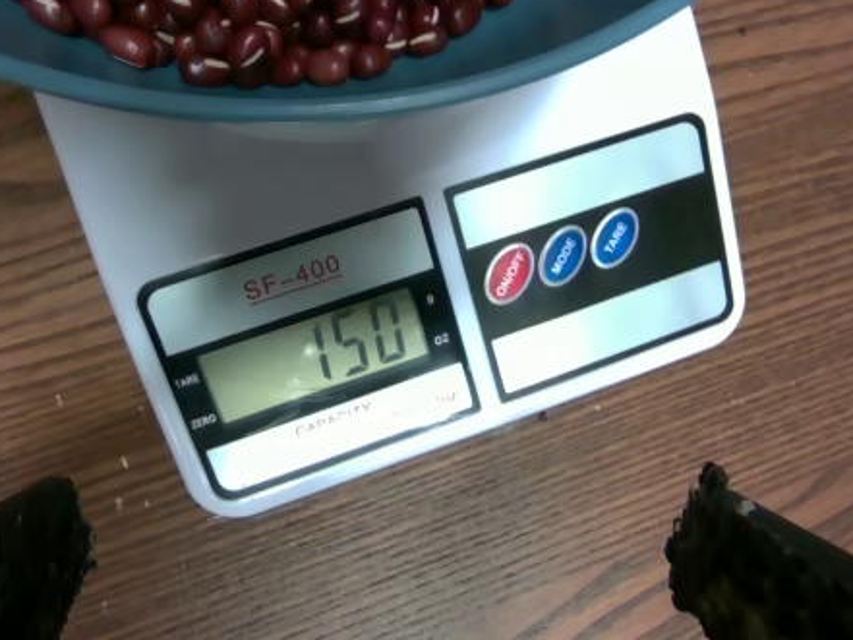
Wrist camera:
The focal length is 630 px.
Query: How far past the fingertips, in the pointing direction, is the scale at (389, 279)?
[A] 0.06m [B] 0.12m
Result: [A]
Query: How far is the scale at (389, 279) displaced vertically from the end effector's aim, in the end effector frame? A rough figure will do.
Result: 0.01m up
